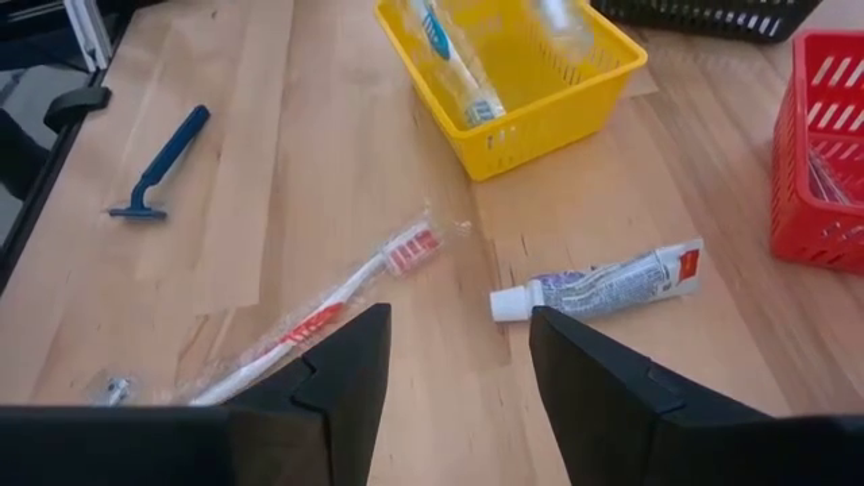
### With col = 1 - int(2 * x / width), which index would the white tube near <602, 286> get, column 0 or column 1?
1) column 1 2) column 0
2

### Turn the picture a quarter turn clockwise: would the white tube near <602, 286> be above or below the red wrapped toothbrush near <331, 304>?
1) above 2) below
2

